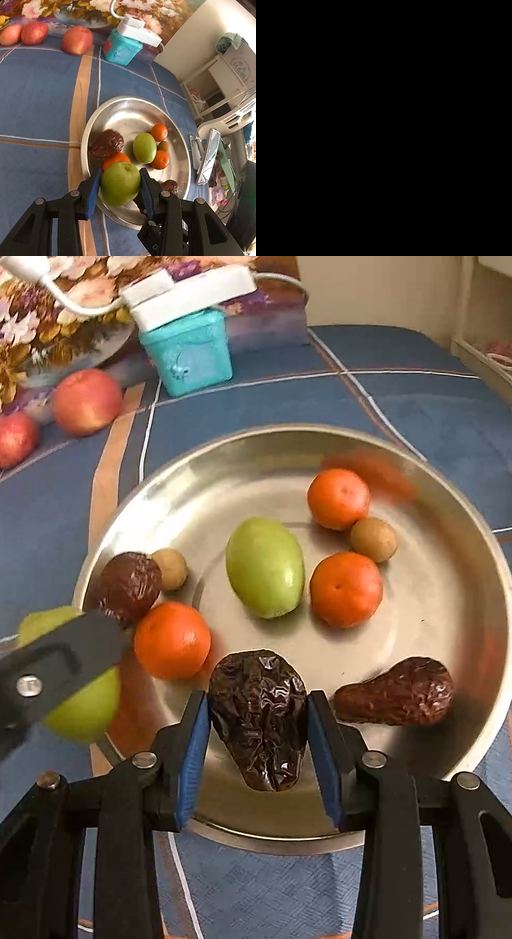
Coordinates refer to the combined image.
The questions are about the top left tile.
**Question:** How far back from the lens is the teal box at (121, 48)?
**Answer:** 10.0 in, roughly.

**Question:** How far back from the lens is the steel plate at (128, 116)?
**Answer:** 9.2 in, roughly.

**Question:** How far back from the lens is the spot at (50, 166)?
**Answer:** 5.0 in, roughly.

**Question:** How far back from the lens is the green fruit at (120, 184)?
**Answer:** 3.6 in, roughly.

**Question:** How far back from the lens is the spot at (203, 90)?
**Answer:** 24.8 in, roughly.

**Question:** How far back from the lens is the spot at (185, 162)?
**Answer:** 9.6 in, roughly.

